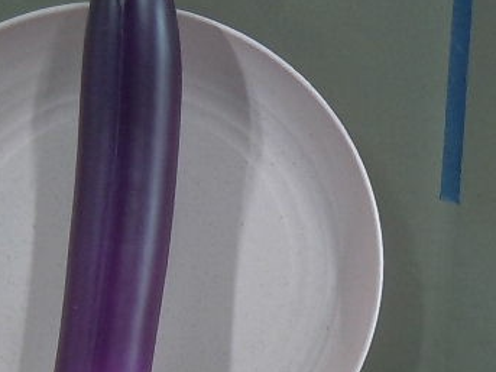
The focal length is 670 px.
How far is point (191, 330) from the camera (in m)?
0.310
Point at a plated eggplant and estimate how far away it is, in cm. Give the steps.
Position in the image: (114, 254)
Edges: (66, 272), (164, 282)
Apparent span = √((164 - 66)² + (282 - 272)²) = 99 px
True span ≈ 3.8 cm
Distance = focal length × true span / apparent span = 670 × 3.8 / 99 = 25.7 cm
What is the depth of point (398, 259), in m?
0.331
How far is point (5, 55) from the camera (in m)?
0.293
